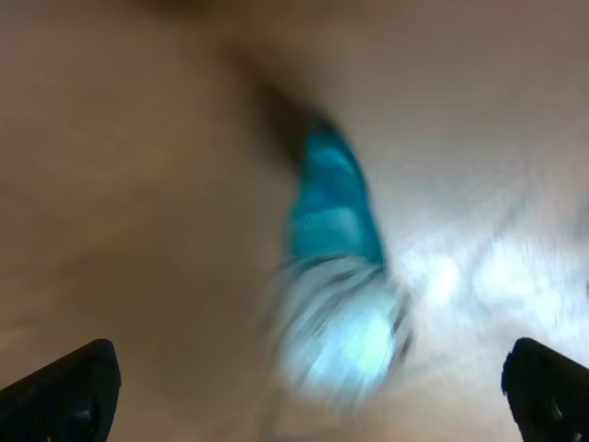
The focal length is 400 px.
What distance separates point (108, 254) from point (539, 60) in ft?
1.10

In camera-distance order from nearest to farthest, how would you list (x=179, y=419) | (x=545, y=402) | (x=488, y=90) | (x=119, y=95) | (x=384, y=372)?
(x=545, y=402) < (x=488, y=90) < (x=119, y=95) < (x=384, y=372) < (x=179, y=419)

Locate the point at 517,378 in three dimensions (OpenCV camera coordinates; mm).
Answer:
(50, 36, 87)

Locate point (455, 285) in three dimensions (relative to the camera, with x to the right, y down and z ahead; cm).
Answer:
(12.0, 4.8, 29.1)

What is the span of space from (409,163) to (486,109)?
0.06 meters

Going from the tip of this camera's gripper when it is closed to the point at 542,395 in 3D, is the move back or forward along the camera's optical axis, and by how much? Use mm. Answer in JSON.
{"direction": "back", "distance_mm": 19}

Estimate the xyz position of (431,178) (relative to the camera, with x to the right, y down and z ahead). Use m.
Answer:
(0.094, -0.029, 0.271)

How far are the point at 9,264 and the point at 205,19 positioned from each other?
0.26 m

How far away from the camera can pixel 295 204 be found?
0.944ft

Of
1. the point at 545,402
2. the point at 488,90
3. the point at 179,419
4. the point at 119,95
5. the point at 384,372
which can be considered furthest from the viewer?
the point at 179,419

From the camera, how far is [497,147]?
25.9 cm

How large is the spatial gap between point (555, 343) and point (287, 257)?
214 millimetres

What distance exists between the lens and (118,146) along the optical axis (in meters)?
0.29

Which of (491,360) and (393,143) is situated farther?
(491,360)

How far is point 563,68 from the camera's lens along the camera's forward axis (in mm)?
240

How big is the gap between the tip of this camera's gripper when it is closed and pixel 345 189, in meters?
0.19

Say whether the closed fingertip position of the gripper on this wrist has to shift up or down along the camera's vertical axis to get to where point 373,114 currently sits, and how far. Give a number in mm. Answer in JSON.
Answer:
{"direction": "up", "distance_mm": 104}

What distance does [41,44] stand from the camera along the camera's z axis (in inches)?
10.88

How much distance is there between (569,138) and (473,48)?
8.7 centimetres

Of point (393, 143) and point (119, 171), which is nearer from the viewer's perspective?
point (393, 143)

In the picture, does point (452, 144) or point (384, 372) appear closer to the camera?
point (452, 144)

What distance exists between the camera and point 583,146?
0.25m

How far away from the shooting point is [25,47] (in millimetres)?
278

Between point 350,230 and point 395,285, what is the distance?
0.06 metres

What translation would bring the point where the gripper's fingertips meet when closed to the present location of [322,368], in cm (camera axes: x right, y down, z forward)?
(2.1, 8.8, 23.2)

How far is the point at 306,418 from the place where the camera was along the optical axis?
0.34m

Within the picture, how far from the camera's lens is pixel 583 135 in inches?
9.85
